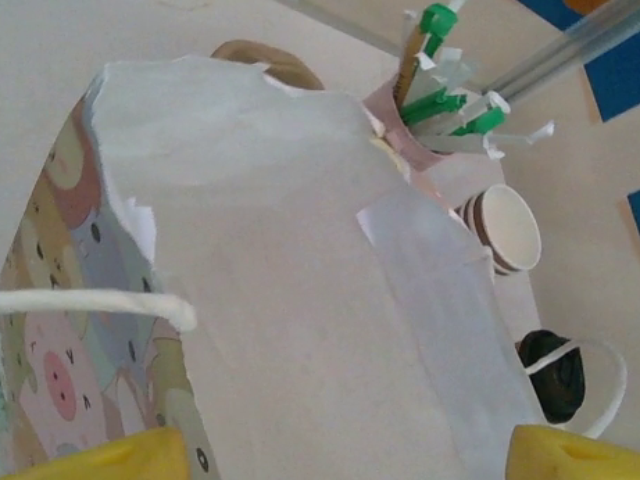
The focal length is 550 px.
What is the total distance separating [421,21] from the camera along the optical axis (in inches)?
15.96

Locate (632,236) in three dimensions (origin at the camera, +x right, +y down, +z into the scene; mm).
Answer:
(406, -5, 693)

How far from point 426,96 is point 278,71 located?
0.12 meters

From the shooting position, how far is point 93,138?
0.452 feet

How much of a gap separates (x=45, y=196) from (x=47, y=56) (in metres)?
0.30

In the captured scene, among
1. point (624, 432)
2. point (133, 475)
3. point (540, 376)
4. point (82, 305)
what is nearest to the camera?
point (133, 475)

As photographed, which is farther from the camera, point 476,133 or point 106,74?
point 476,133

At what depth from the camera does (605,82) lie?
748 mm

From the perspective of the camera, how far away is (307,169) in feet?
0.71

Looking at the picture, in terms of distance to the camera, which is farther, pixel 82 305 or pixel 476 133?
pixel 476 133

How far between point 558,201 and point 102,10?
63.1 cm

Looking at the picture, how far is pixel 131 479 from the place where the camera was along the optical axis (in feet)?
0.24

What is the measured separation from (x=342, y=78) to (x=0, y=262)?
41.4 centimetres

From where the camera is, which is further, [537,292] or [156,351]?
[537,292]

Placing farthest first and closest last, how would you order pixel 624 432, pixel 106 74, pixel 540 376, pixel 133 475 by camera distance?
pixel 624 432, pixel 540 376, pixel 106 74, pixel 133 475

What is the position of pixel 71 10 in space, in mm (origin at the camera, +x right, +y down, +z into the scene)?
(-201, -186, 449)

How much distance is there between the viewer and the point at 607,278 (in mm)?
710

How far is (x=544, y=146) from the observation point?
2.653ft

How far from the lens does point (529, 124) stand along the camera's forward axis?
0.83 m

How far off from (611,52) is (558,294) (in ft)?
1.14

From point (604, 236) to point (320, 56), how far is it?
1.462 ft

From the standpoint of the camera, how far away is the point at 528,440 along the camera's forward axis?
83 millimetres

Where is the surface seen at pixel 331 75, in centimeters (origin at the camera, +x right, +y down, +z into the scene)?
(1.3, -18.6, 62.1)
